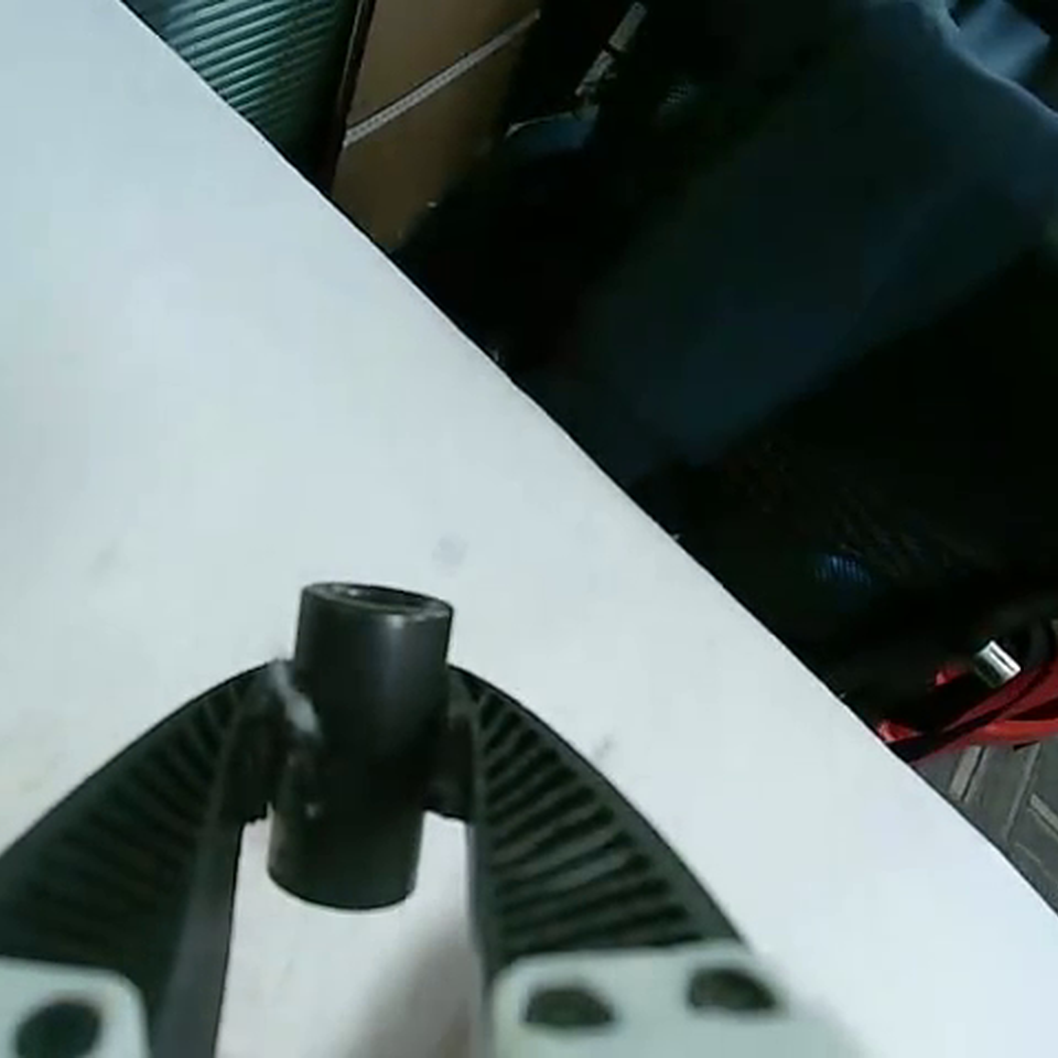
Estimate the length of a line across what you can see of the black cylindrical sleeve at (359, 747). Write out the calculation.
Physical size ≈ 1.9 cm
Endpoints: (294, 746), (444, 750)
Size in the image = √((444 − 294)² + (750 − 746)²) = 150 px
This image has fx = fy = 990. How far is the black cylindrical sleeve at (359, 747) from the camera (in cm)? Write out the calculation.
Distance from the camera = focal length × physical size ÷ size in the image = 990 × 1.9 ÷ 150 = 12.5 cm
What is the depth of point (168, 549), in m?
0.390
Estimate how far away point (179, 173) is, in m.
0.466
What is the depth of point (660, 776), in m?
0.426
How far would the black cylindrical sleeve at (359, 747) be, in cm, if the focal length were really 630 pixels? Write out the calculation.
Distance from the camera = focal length × physical size ÷ size in the image = 630 × 1.9 ÷ 150 = 8.0 cm
